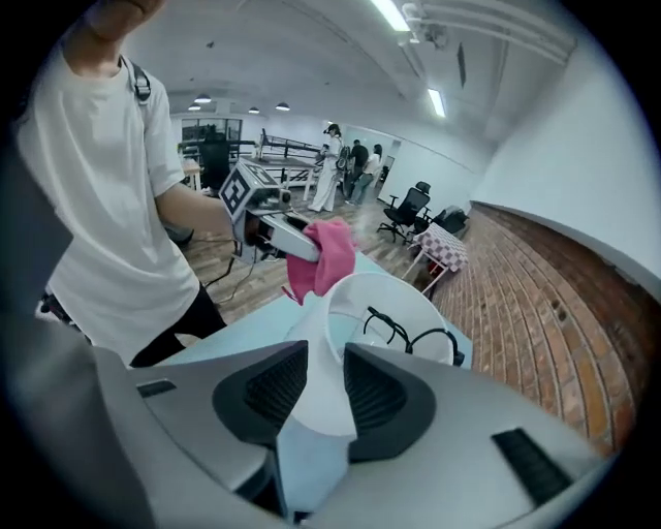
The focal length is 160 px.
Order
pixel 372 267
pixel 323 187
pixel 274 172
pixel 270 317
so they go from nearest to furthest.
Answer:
pixel 270 317
pixel 372 267
pixel 323 187
pixel 274 172

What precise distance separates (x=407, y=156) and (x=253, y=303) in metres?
4.85

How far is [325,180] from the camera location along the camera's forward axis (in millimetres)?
2640

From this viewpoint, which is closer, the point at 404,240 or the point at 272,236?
the point at 272,236

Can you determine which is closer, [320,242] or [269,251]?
[320,242]

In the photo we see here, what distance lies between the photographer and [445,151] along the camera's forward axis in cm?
280.0

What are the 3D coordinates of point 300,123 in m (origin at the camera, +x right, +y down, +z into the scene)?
(-1.025, -4.930, 4.369)

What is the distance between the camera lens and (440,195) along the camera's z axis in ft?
10.84

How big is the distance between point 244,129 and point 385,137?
4.54 meters

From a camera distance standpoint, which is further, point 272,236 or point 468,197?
point 468,197

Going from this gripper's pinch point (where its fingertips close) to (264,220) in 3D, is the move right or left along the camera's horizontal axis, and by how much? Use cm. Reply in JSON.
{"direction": "left", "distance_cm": 7.7}

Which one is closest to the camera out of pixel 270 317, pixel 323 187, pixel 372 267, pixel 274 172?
pixel 270 317

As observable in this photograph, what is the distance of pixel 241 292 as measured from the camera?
1298 millimetres

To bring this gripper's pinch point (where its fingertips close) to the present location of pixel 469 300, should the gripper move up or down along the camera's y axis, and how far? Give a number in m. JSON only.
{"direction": "down", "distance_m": 0.230}

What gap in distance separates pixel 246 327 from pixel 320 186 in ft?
9.18

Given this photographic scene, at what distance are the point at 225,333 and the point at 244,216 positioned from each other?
0.39 meters

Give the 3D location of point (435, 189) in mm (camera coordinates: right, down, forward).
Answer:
(2746, -1885, 3338)

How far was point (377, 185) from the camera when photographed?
4961mm

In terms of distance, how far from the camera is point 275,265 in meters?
1.66

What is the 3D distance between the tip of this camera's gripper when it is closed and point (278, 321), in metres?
0.42

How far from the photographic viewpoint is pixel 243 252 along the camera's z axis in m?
0.23

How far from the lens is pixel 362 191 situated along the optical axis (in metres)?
3.68

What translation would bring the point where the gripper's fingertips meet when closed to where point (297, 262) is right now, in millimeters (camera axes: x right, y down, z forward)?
(-35, -52, 99)

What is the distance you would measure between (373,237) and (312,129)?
4983mm

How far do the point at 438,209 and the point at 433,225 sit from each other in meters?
2.28

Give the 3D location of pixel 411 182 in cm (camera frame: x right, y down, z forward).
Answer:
(226.5, -220.1, 369.4)

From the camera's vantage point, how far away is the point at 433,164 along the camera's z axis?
3142 millimetres
